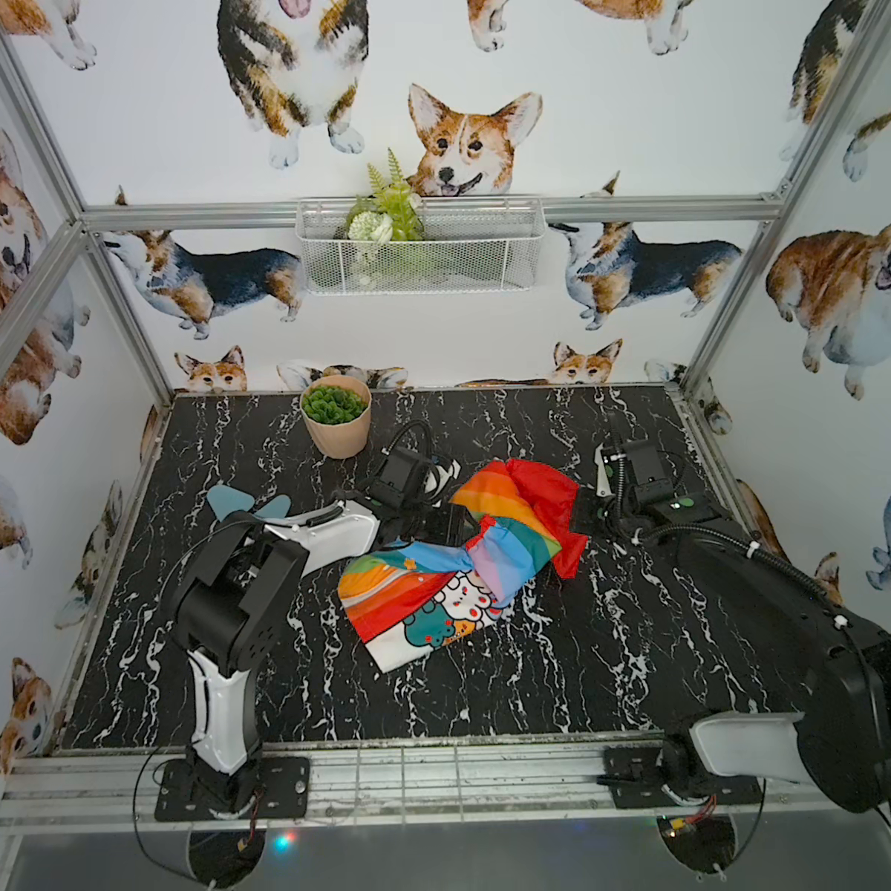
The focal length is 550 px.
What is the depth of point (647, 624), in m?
0.901
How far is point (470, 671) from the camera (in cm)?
85.4
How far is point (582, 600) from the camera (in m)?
0.931
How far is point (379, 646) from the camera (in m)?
0.849
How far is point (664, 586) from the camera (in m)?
0.940
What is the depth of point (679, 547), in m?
0.597
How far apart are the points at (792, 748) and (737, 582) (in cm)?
14.9
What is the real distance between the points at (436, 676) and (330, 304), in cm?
72.2
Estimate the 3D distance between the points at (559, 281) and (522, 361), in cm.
21.6
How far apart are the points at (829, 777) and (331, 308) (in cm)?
100.5
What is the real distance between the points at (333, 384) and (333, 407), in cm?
7.8
